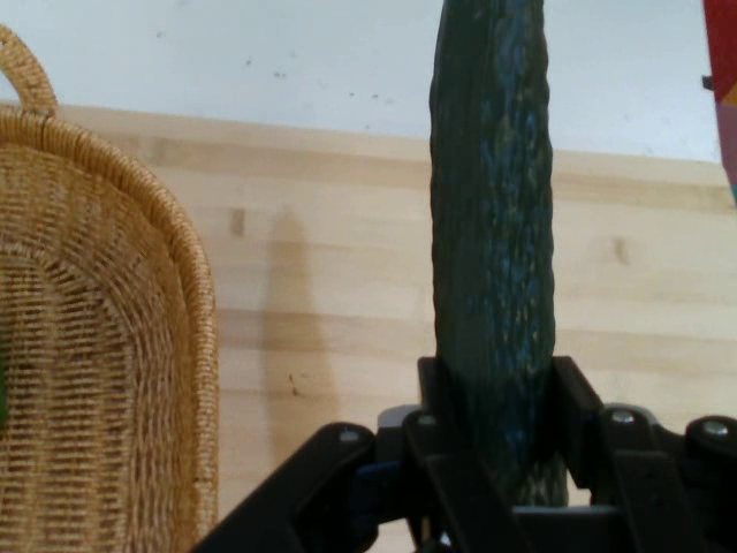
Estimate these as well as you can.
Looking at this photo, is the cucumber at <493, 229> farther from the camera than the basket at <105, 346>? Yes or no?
No
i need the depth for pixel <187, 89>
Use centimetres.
48.7 centimetres.
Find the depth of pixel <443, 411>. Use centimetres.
Maybe 14.4 centimetres.
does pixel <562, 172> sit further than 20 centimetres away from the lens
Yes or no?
Yes
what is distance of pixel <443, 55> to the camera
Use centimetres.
Somewhere near 17.1 centimetres.
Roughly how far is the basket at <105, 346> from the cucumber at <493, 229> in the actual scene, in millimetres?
I'd say 276 millimetres.
